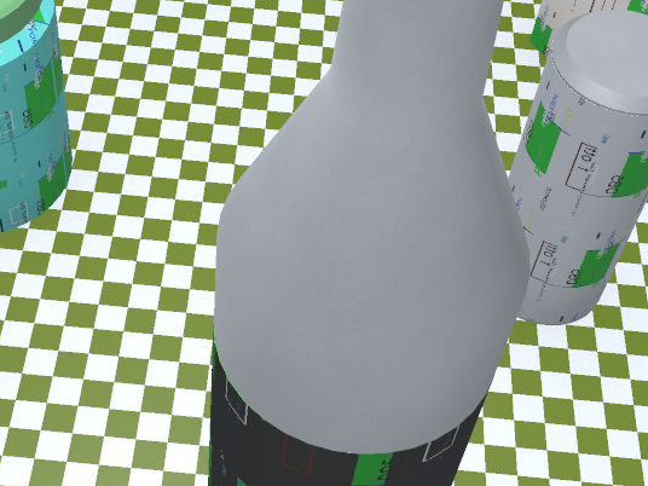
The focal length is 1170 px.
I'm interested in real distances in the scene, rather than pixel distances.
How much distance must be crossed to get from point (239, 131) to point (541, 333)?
0.563 ft

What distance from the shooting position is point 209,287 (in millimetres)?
501

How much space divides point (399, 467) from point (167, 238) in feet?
0.798

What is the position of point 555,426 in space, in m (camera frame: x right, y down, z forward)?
(0.093, 0.074, 0.474)

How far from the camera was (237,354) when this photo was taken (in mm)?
284

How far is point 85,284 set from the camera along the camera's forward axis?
496 millimetres

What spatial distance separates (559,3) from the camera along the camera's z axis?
0.587 meters

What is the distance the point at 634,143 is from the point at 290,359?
0.198m

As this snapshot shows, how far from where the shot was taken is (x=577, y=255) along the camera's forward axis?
1.521ft

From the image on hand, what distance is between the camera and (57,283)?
0.495m

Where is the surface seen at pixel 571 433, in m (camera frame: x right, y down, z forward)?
(0.099, 0.076, 0.473)

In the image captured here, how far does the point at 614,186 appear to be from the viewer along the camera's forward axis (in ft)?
1.418

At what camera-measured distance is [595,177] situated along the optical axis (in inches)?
16.88

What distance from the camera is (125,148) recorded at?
54.7cm

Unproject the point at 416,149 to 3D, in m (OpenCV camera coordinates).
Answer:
(0.018, -0.019, 0.235)
